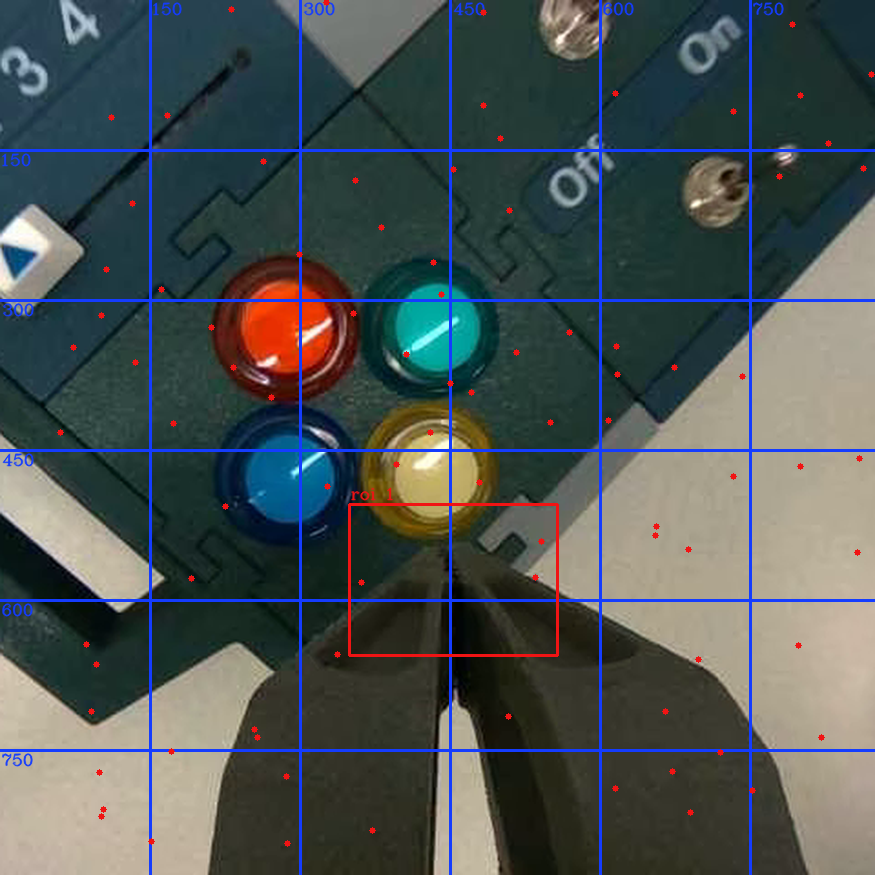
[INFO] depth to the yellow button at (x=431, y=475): 0.18 m
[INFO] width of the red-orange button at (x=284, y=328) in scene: 0.03 m
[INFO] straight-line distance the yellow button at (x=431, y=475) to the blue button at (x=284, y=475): 0.03 m
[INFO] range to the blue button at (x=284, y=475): 0.17 m
